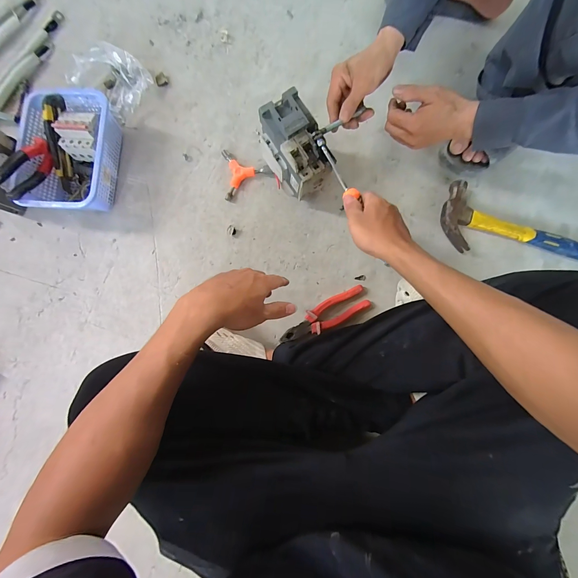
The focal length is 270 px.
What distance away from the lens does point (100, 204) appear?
0.516m

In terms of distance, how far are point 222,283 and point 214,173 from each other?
364 millimetres

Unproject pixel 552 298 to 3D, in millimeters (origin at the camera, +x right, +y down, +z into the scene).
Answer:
(263, 10, 273)

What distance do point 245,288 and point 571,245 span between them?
0.597m

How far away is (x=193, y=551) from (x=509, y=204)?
0.751m

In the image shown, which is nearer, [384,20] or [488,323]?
[488,323]

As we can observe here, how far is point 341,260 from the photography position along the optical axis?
1.766 feet

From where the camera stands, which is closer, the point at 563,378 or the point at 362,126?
the point at 563,378

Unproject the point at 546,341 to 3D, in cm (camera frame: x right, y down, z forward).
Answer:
(20.8, 4.3, 22.0)

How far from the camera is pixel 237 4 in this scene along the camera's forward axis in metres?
0.614

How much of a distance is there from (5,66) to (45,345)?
0.622 metres

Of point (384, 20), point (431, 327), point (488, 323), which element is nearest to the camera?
point (488, 323)

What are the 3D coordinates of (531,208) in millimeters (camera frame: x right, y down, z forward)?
(474, -157, 533)

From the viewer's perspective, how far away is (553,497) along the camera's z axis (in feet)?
0.971

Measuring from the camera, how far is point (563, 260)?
1.662ft

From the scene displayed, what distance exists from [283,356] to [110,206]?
463 millimetres

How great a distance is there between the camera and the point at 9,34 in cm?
61.1

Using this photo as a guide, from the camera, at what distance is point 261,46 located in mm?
603

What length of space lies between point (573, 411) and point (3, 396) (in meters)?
0.836

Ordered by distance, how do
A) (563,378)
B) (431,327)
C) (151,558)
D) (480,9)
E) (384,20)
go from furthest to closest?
(480,9) → (151,558) → (384,20) → (431,327) → (563,378)

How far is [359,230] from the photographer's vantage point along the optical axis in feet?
1.205

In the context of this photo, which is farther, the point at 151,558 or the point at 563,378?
the point at 151,558

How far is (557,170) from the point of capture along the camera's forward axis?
0.543 metres
